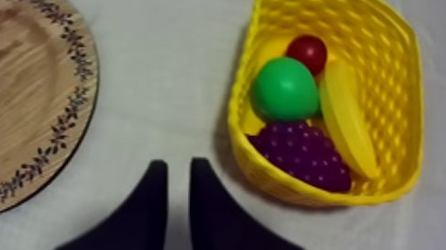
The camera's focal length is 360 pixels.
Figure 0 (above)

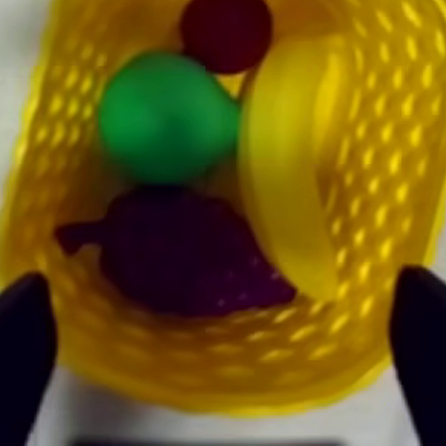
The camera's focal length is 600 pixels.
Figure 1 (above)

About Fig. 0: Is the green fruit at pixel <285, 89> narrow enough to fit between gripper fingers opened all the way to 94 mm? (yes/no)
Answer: Yes
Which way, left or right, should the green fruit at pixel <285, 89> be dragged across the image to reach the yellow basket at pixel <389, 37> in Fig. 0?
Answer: Right
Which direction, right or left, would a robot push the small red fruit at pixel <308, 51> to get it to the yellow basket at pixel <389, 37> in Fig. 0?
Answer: Right
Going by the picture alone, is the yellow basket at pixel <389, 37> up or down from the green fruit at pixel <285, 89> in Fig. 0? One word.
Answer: Up
